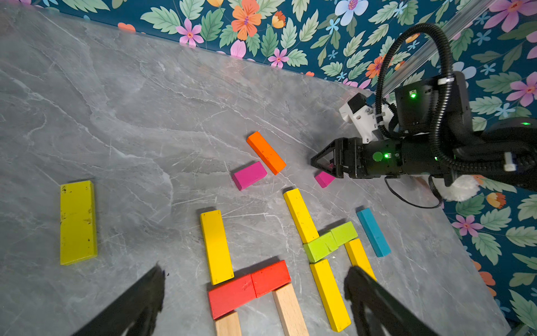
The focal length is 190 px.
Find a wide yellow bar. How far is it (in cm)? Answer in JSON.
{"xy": [77, 196], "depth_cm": 22.9}
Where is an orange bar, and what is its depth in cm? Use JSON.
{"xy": [256, 140], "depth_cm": 37.6}
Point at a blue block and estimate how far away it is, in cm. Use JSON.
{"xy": [368, 221], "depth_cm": 39.6}
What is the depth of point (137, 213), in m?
0.257
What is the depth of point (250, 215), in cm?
31.8
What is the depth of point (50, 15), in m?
0.340
